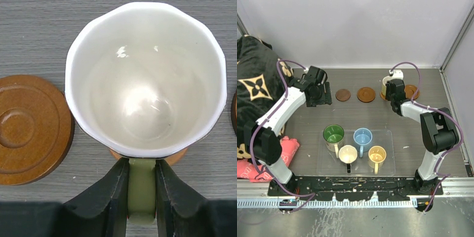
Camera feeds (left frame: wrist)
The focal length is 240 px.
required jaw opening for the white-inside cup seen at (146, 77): 82 millimetres.
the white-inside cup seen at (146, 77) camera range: 153 millimetres.
